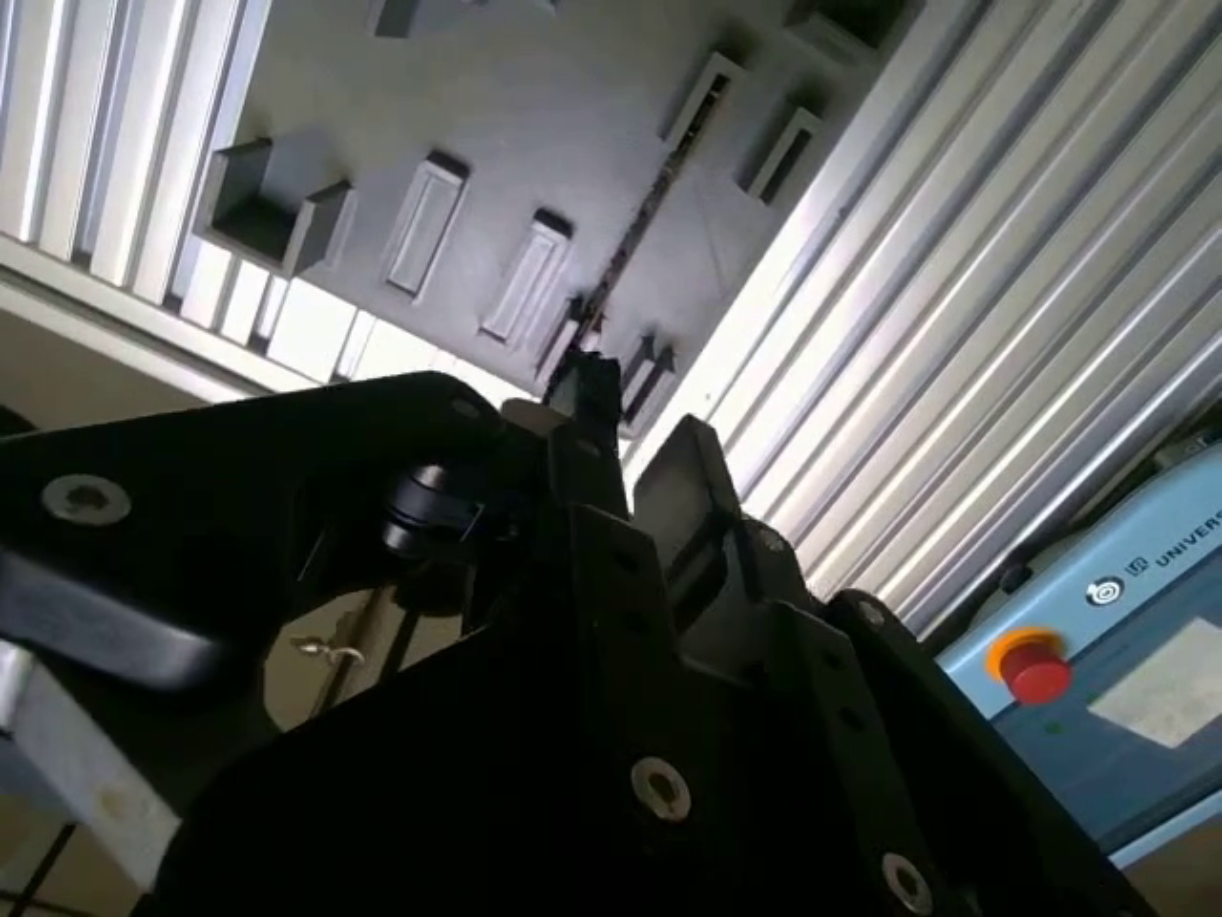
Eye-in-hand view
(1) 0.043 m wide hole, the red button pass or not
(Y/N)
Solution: Y
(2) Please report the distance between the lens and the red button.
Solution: 0.353 m
